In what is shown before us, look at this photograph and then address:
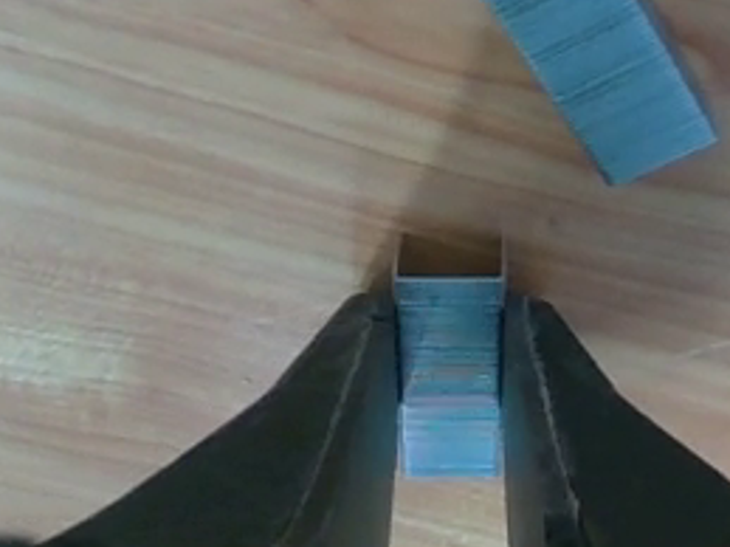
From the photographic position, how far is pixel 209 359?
160 mm

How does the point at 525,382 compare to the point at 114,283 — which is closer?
the point at 525,382

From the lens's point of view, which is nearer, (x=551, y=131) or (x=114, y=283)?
(x=551, y=131)

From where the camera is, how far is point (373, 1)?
122 mm

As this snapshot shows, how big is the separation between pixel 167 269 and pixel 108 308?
0.036 ft

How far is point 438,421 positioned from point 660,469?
0.068m

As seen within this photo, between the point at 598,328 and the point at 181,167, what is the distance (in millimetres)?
55

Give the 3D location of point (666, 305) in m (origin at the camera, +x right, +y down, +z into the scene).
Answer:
(0.037, 0.004, 0.147)

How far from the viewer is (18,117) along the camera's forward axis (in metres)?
0.136

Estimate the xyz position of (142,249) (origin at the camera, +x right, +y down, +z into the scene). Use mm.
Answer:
(-26, -3, 148)

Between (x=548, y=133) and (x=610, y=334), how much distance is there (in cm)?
3.2

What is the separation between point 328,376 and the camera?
0.114 metres

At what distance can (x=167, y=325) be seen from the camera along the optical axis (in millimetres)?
157

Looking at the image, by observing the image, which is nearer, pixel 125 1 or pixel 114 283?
pixel 125 1

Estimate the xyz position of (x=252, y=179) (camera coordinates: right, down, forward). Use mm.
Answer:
(-13, -11, 139)

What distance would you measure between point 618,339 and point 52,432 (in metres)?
0.079

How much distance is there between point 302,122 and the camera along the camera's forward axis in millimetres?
133

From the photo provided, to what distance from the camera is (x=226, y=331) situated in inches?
6.15

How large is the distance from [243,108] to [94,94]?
0.016 meters

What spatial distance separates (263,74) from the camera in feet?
0.424

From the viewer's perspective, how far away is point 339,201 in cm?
14.0
